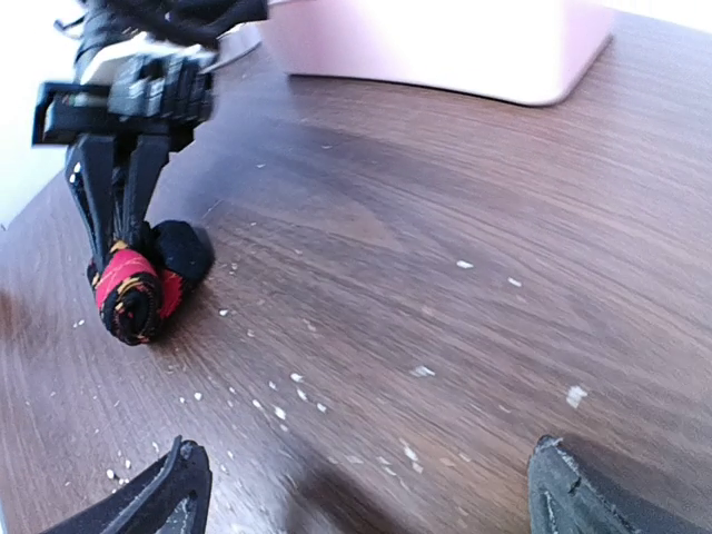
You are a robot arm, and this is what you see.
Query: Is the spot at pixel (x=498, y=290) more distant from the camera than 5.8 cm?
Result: yes
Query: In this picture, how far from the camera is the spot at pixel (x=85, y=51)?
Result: 15.2 cm
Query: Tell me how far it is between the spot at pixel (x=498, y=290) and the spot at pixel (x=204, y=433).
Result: 12.5 cm
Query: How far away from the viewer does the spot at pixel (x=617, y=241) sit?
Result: 12.9 cm
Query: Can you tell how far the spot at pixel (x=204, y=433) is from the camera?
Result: 12.8 cm
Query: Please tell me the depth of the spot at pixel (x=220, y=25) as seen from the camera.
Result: 18.5 cm
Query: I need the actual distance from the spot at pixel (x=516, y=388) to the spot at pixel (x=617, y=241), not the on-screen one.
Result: 7.6 cm
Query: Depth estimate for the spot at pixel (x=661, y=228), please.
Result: 12.5 cm
